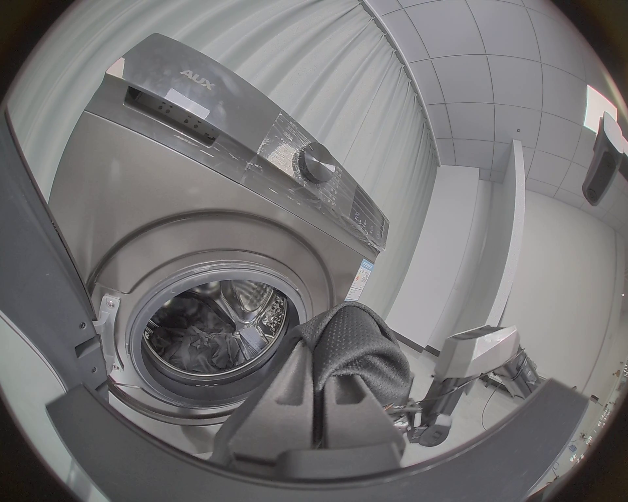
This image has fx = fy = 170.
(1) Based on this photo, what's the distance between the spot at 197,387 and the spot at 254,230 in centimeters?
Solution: 36.6 cm.
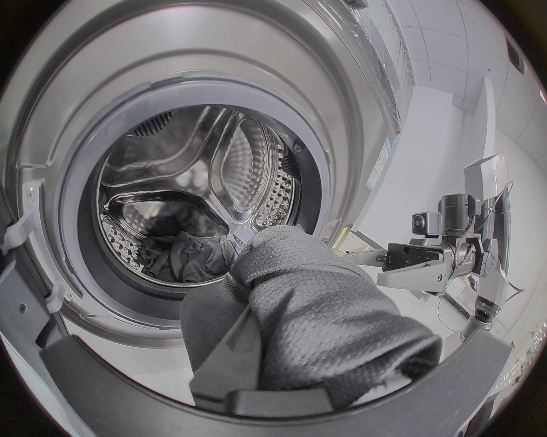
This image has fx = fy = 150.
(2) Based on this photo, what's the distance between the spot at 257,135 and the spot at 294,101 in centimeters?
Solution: 34.0 cm.
